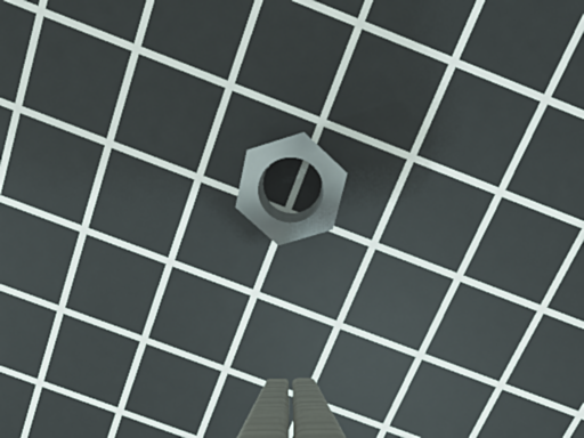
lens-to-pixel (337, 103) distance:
0.143 m.
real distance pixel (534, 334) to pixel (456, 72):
0.101 m.
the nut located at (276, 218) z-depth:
0.136 m.
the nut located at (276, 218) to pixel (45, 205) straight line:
0.088 m.
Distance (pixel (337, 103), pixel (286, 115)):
0.018 m.
